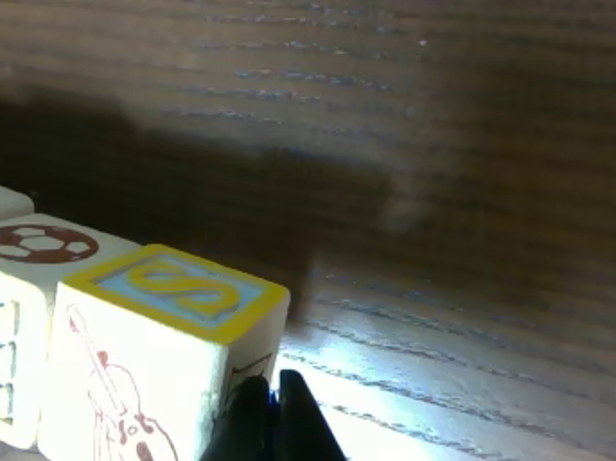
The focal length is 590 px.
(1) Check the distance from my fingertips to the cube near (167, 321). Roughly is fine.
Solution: About 26 mm.
